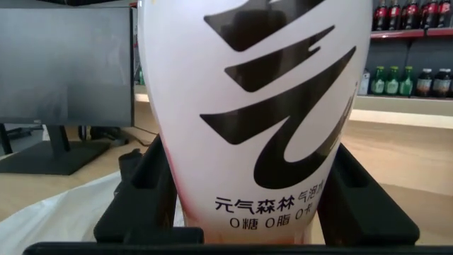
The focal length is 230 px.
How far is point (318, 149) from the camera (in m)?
0.068
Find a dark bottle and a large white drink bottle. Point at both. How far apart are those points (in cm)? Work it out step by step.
Dark bottle: at (379, 17), depth: about 154.4 cm
Large white drink bottle: at (253, 62), depth: about 5.2 cm
Difference in the image plane: about 124.1 cm
Depth difference = 154.4 - 5.2 = 149.2 cm
Straight-line distance = sqrt(difference in the image plane^2 + depth difference^2) = sqrt(124.1^2 + 149.2^2) = 194.1 cm
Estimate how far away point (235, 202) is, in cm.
7.3
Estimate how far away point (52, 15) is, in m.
0.539
